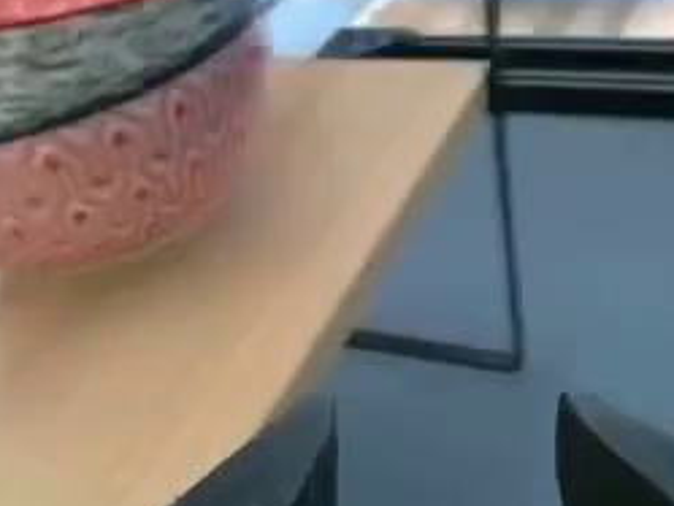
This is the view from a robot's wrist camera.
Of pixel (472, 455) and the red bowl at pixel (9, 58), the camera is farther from pixel (472, 455).
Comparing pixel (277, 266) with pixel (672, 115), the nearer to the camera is pixel (277, 266).
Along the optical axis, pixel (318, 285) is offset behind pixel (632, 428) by 0.135 metres.
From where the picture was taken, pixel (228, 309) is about 0.226 metres away.
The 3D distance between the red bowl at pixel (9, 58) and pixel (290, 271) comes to 0.088 metres.
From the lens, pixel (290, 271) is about 0.234 metres away.
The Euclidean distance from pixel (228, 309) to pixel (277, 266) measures 0.019 metres.
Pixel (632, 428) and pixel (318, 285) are 0.140 metres apart.
